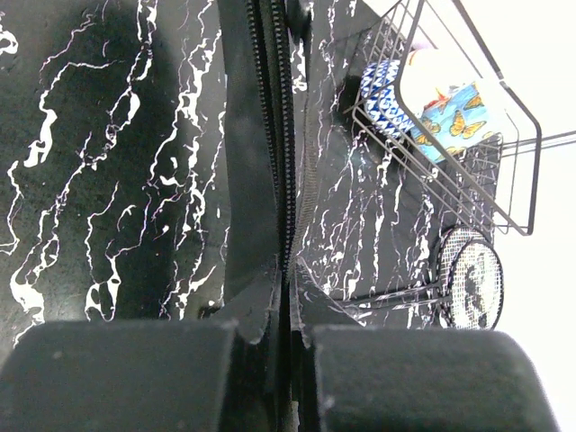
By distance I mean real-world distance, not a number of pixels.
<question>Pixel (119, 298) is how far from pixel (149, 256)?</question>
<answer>Approximately 0.046 m.</answer>
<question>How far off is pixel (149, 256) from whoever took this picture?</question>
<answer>Roughly 0.333 m from the viewpoint.</answer>
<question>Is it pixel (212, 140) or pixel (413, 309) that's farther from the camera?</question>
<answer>Pixel (413, 309) is the farther one.</answer>
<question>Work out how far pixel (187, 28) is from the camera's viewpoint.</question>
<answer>Around 0.376 m.</answer>
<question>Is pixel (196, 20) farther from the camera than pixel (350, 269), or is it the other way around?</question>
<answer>Pixel (350, 269) is the more distant one.</answer>
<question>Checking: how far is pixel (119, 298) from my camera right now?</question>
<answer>The camera is 0.314 m from pixel (119, 298).</answer>
